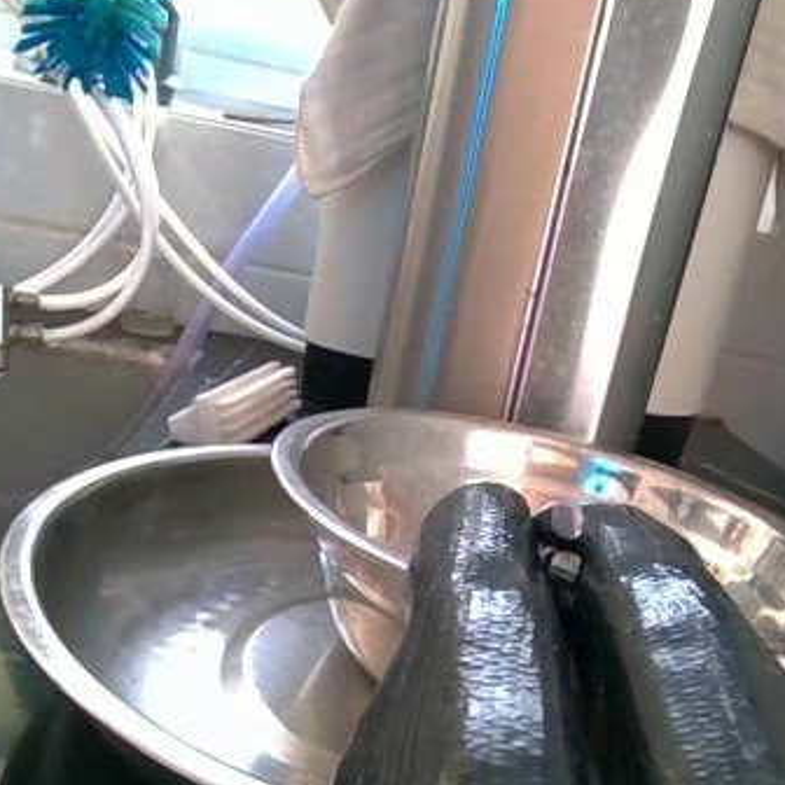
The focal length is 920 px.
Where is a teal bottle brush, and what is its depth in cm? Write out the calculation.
Position in the image: (89, 17)
Opposite edges: (23, 12), (161, 36)
Apparent size = √((161 − 23)² + (36 − 12)²) = 140 px
Physical size ≈ 5.5 cm
Depth = focal length × physical size / apparent size = 920 × 5.5 / 140 = 36.1 cm
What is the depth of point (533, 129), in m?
0.309
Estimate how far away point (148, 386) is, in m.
0.503
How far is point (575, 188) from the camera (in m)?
0.312
